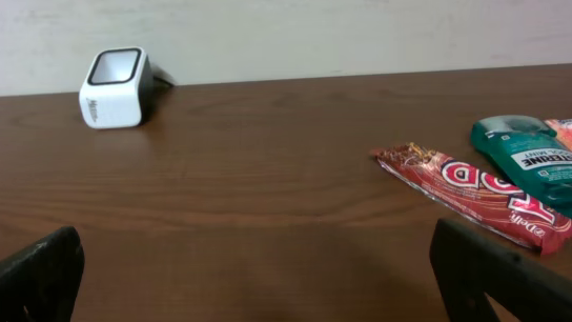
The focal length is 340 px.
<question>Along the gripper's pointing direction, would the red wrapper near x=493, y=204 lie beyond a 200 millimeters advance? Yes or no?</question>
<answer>no</answer>
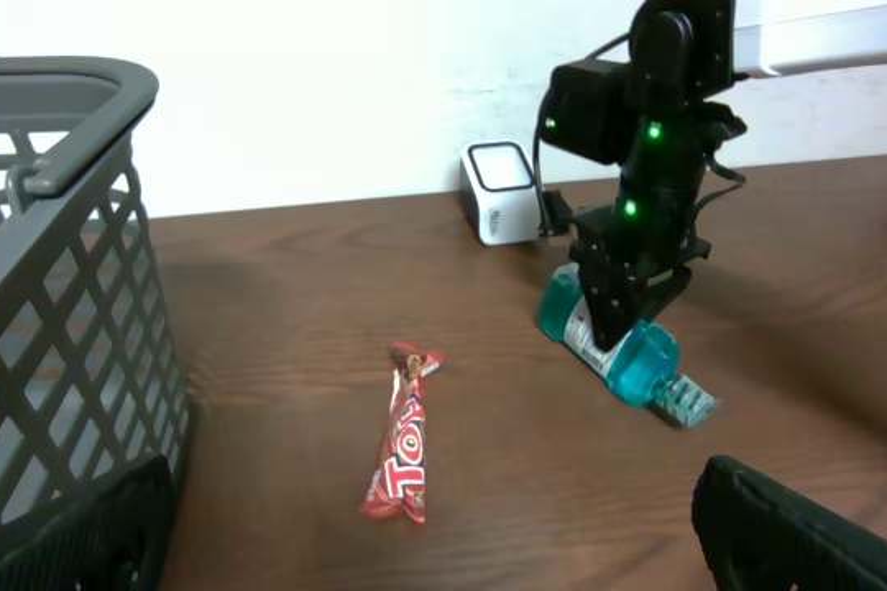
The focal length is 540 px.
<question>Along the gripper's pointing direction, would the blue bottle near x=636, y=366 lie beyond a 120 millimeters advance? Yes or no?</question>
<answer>yes</answer>
